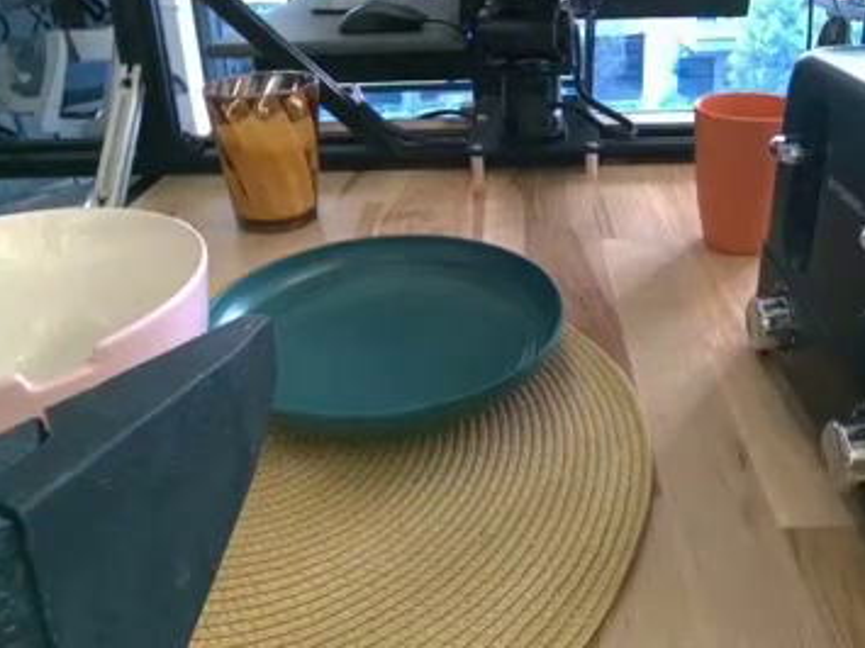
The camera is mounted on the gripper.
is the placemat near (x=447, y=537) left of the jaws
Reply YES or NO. YES
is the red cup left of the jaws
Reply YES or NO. NO
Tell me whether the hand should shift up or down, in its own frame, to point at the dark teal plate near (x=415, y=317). down
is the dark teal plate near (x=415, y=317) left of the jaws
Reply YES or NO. YES
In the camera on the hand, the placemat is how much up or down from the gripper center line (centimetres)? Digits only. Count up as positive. -17.7
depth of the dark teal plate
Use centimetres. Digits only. 47.5
